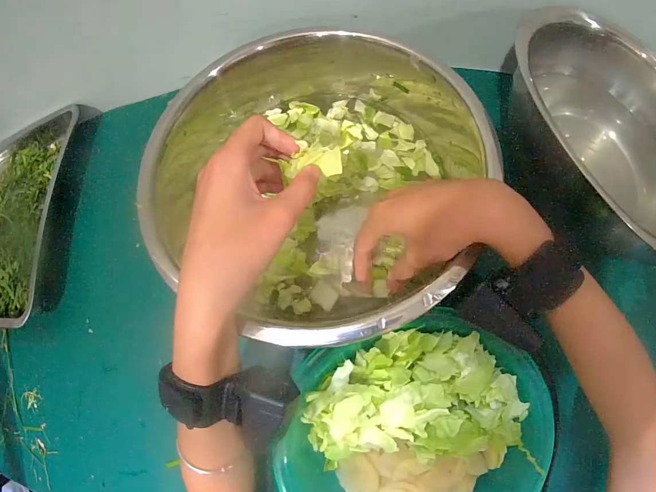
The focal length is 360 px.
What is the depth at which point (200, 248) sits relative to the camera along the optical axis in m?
0.191

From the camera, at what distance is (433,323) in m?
0.263

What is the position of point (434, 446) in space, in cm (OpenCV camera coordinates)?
(8.3, 15.9, 24.1)

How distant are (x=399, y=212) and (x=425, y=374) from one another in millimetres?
128

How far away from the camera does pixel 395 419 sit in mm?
239

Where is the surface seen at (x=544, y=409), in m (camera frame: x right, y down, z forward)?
(0.182, 0.135, 0.236)

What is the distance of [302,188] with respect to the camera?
0.216 m

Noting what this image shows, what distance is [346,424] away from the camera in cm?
24.1

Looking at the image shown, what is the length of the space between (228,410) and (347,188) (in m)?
0.236

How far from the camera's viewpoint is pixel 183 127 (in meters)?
0.294

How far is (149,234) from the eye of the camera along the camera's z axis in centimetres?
26.2

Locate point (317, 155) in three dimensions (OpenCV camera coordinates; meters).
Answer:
(-0.008, -0.062, 0.239)

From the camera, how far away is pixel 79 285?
39.7cm

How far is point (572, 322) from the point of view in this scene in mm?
184

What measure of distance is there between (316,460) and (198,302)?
220 mm
